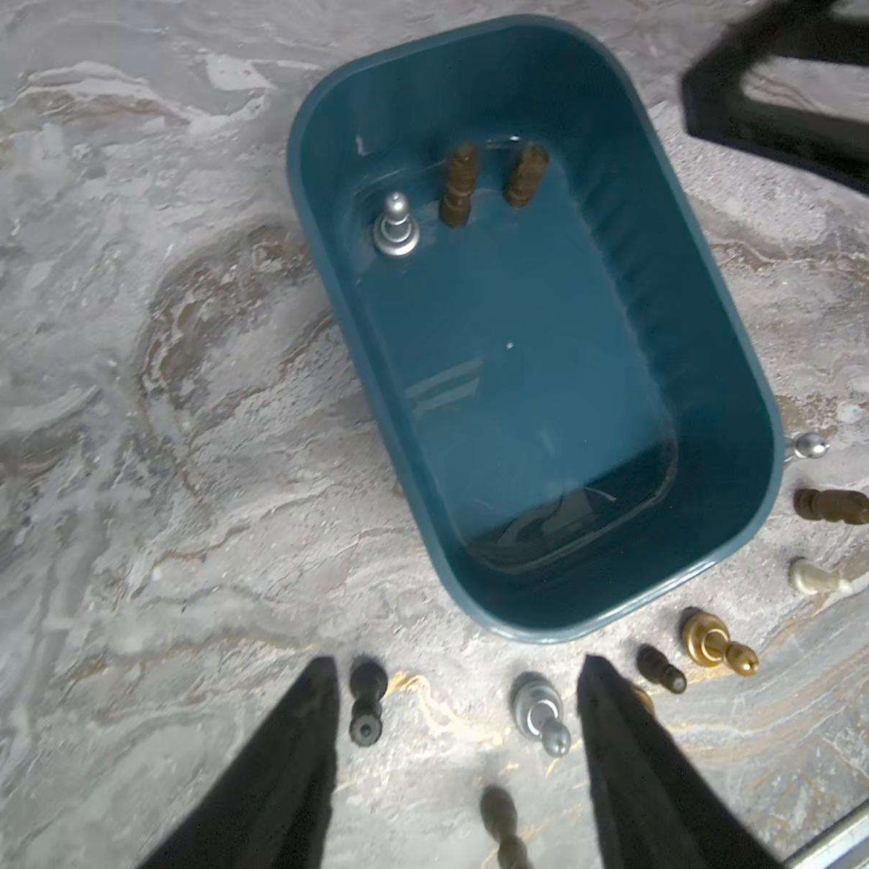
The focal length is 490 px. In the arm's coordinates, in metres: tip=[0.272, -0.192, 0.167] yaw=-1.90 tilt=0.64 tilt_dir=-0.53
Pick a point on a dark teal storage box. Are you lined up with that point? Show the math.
Dark teal storage box: pixel (576, 408)
Going straight down, the gripper lands at: (420, 569)
Gap right in the picture ≈ 0.084 m
Gap up in the picture ≈ 0.078 m
Picture right, in the arm's axes = (cos(yaw), sin(yaw)) = (cos(-1.90), sin(-1.90)) = (-0.323, -0.946)
Picture up, in the arm's axes = (-sin(yaw), cos(yaw)) = (0.946, -0.323)
Move = gap right × picture right + gap up × picture up = 0.084 × (-0.323, -0.946) + 0.078 × (0.946, -0.323) = (0.047, -0.105) m
Target = tip + move = (0.272, -0.192) + (0.047, -0.105) = (0.319, -0.297) m
Distance to move = √(0.047² + (-0.105)²) = 0.115 m
Lined up (within 0.02 m)? 0.115 ≥ 0.02, so no
